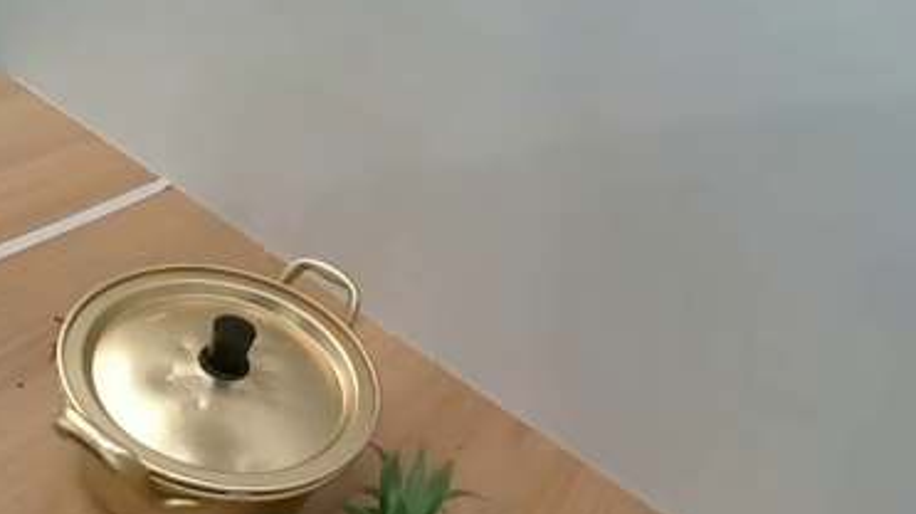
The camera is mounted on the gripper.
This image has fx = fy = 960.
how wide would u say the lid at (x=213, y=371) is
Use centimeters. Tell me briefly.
In reality, the lid at (x=213, y=371) is 16.6 cm wide.
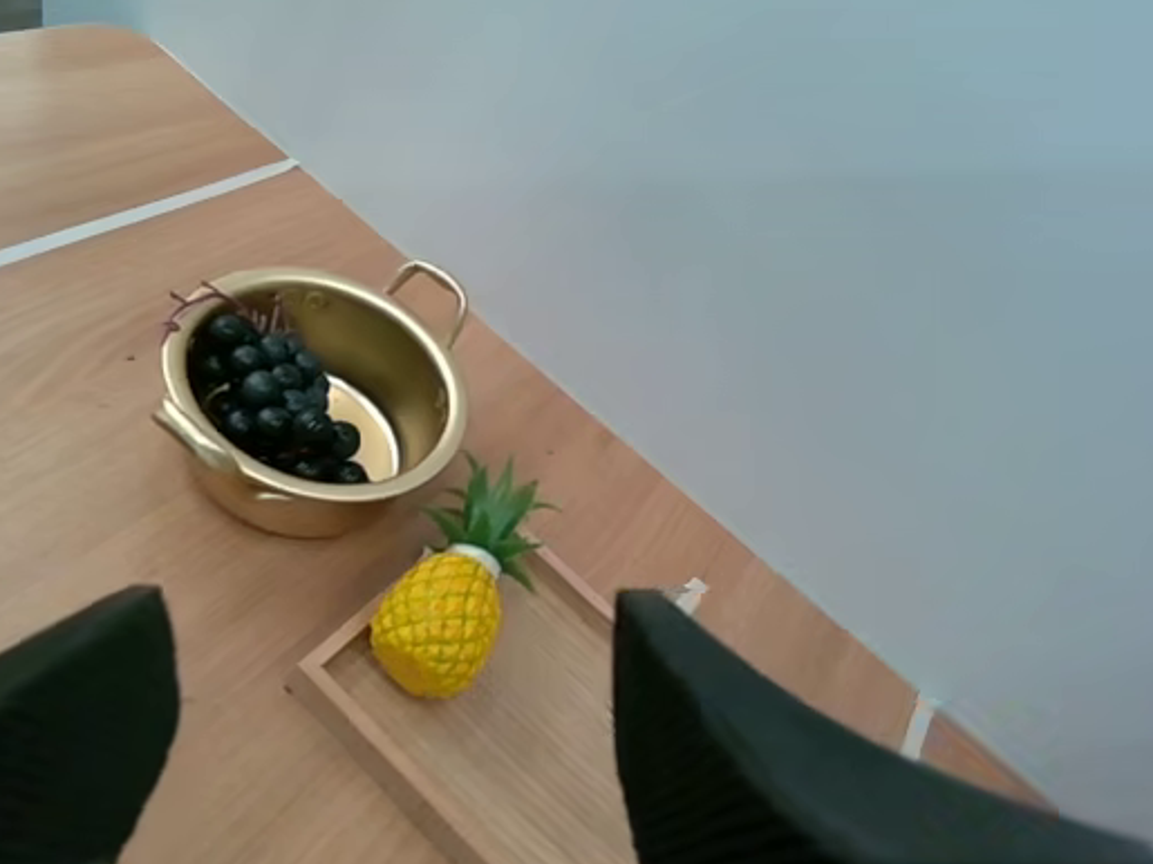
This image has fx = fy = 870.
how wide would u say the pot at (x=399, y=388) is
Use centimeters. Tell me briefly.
In reality, the pot at (x=399, y=388) is 16.2 cm wide.
